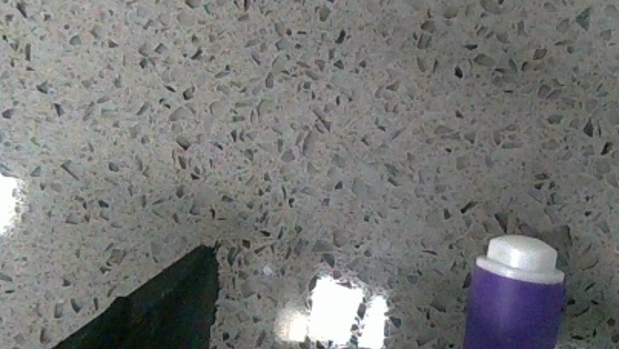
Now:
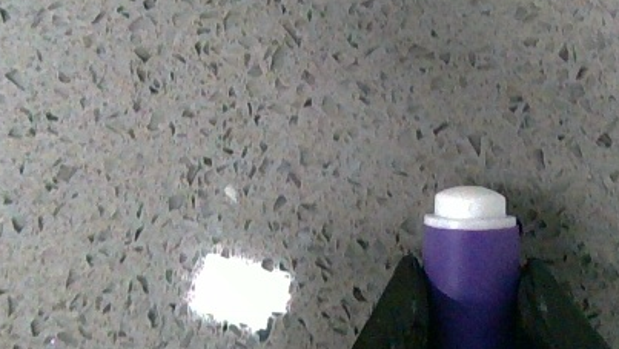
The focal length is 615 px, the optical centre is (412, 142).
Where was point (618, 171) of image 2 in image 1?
out of view
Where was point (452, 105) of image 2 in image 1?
[479, 184]
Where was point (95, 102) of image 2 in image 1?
[144, 191]
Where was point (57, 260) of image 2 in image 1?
hidden
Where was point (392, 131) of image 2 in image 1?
[421, 212]
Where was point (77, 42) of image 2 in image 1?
[125, 134]
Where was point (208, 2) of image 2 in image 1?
[243, 92]
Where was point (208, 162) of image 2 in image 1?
[247, 245]
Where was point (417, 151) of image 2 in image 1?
[445, 231]
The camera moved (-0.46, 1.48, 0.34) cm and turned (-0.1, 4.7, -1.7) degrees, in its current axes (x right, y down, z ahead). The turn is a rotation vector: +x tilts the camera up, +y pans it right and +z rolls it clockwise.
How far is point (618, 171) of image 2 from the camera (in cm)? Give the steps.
Same point in image 1: out of view, so can't triangulate
Depth by eye ~ 11.3 cm
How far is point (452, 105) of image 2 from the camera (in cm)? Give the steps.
Same point in image 1: (479, 184)
Lens distortion: small
Without the rotation = (479, 184) rotated by (0.1, -4.7, 1.7) degrees = (427, 184)
Disparity in y = 184 - 105 = 79 px
Pixels from centre = 184 - 142 = 42 px
Depth = (focal length * move down - pixels from centre * move ahead) / disparity = (615 * 1.48 - 42 * 0.34) / 79 = (910.2 - 14.28) / 79 = 895.92 / 79 = 11.3 cm
